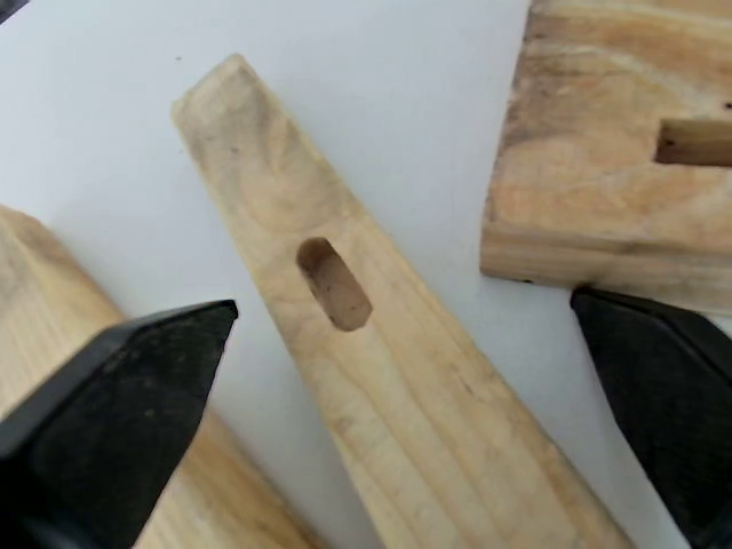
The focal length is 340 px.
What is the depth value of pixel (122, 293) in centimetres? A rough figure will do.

About 13cm.

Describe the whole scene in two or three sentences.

Several pieces of light-coloured wood lie on a plain white surface. One runs diagonally through the middle, with another at the lower left and another at the upper right. Two dark gripper fingers reach in from the left and right sides.

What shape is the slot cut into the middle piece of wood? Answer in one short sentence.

It is an elongated slot with rounded ends.

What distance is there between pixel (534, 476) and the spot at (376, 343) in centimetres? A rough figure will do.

About 4cm.

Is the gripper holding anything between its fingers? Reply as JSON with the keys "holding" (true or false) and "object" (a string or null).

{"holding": false, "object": null}

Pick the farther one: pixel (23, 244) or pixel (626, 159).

Pixel (23, 244).

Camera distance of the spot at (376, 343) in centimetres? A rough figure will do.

About 8cm.

